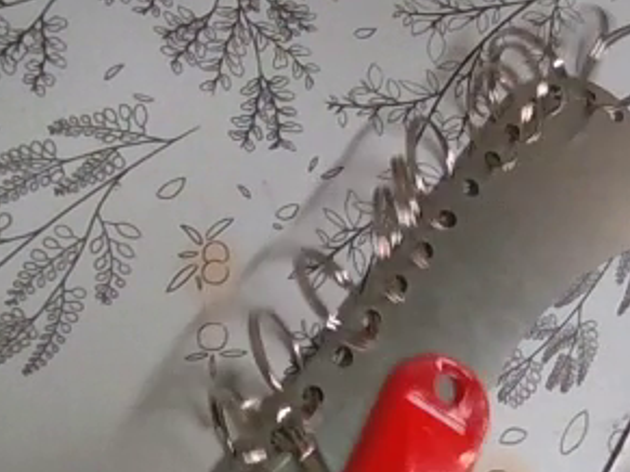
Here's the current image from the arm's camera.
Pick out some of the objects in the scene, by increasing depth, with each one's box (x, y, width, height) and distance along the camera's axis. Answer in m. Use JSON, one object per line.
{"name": "metal key ring", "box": [208, 381, 43, 78], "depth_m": 0.156}
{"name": "metal key ring", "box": [249, 307, 54, 85], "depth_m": 0.164}
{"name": "metal key ring", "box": [292, 247, 63, 82], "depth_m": 0.171}
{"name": "metal key ring", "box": [372, 186, 33, 76], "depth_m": 0.179}
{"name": "metal key ring", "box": [390, 154, 32, 78], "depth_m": 0.184}
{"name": "metal key ring", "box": [405, 117, 52, 63], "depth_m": 0.190}
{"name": "metal key ring", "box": [465, 56, 57, 74], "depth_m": 0.202}
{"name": "metal key ring", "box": [489, 24, 59, 54], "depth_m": 0.209}
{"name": "metal key ring", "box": [552, 4, 61, 78], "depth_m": 0.212}

